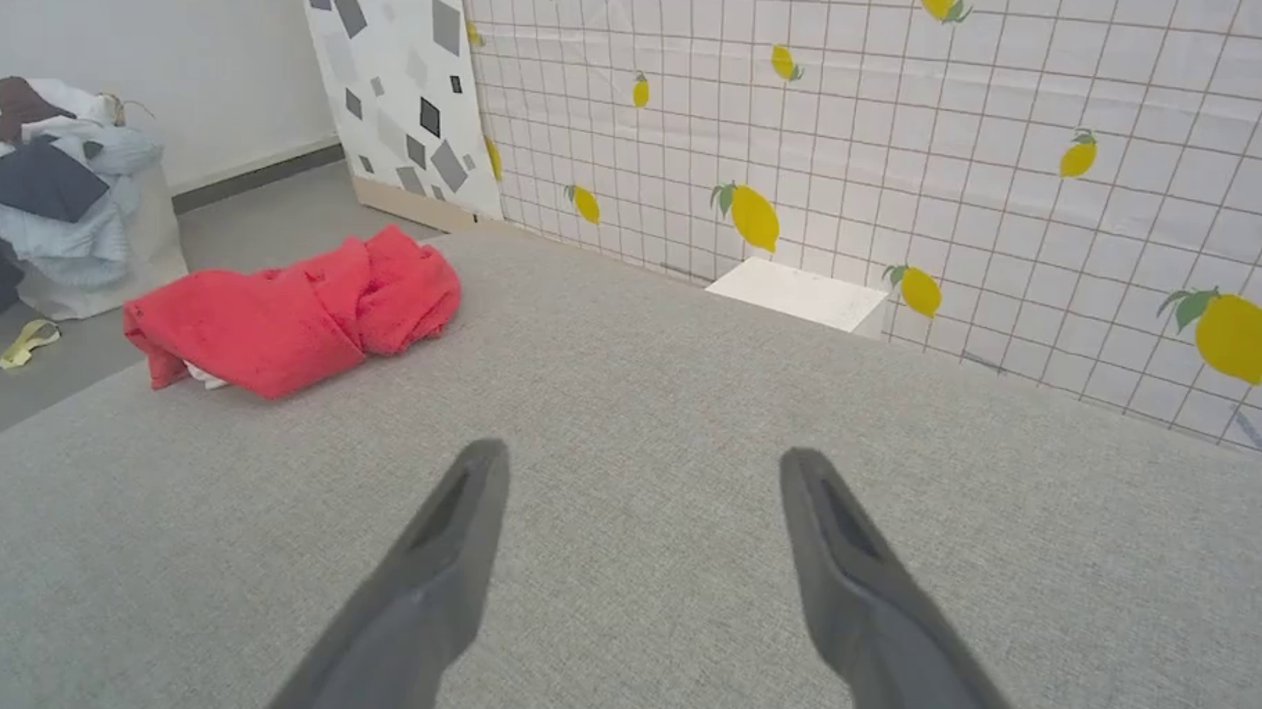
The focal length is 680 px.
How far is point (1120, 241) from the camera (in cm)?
74.1
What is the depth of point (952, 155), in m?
0.81
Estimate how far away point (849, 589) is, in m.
0.08
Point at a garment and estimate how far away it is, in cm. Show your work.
Location: (277, 327)
Opposite edges: (147, 356), (458, 283)
Size in pixels = √((458 − 147)² + (356 − 283)²) = 319 px
Physical size ≈ 20.4 cm
Depth = focal length × physical size / size in pixels = 680 × 20.4 / 319 = 43.5 cm
